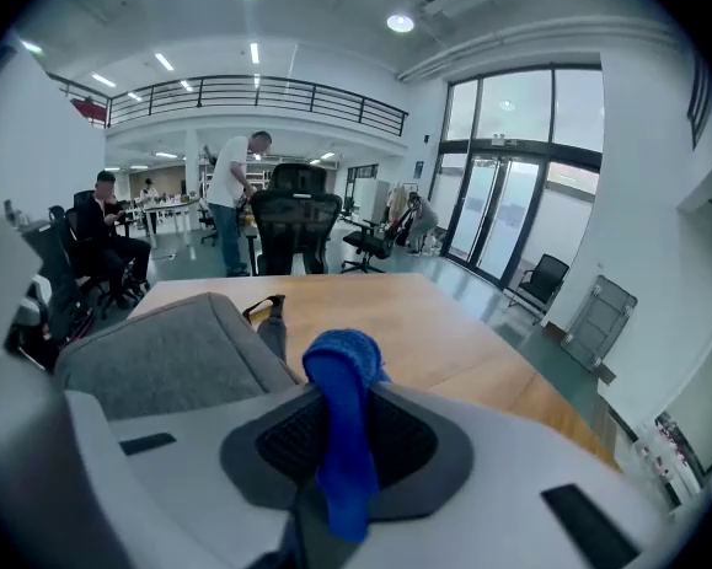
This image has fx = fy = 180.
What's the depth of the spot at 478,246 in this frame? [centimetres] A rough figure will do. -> Somewhere near 345 cm.
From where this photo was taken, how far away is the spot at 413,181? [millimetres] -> Maybe 4495 mm.
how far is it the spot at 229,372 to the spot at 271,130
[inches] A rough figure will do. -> Estimated: 215 in.
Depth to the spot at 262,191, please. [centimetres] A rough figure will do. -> Somewhere near 85 cm.
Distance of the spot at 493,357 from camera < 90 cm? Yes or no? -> Yes
